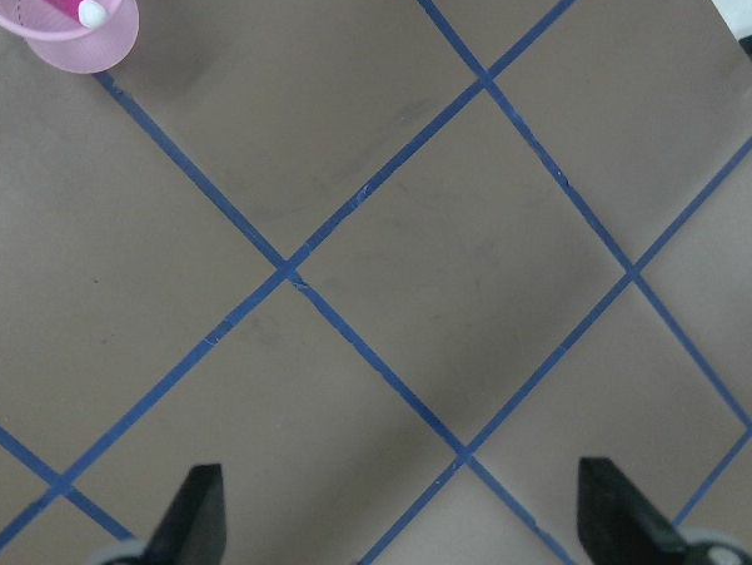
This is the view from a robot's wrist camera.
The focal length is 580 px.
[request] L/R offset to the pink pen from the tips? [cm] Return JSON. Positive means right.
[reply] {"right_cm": -16.8}
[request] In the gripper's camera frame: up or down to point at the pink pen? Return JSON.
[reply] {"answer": "up"}
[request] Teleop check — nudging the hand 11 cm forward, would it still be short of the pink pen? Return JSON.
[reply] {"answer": true}
